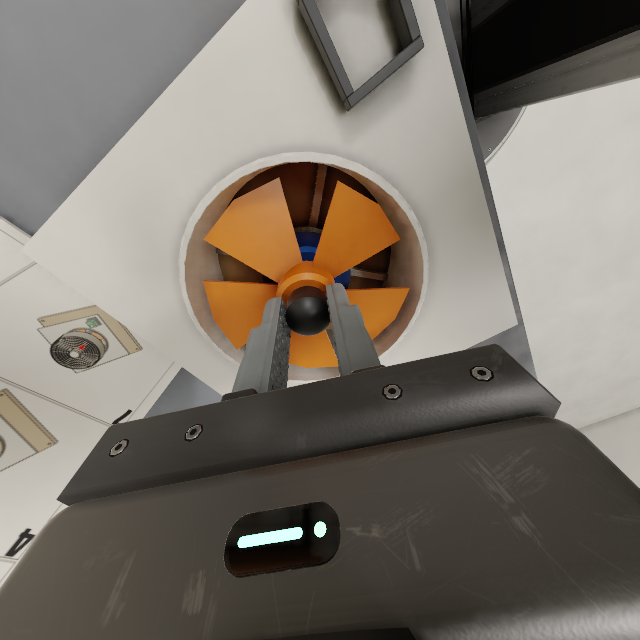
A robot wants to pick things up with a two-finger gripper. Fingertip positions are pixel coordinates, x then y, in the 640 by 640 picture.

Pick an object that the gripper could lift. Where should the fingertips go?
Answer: [[277, 113], [321, 201]]

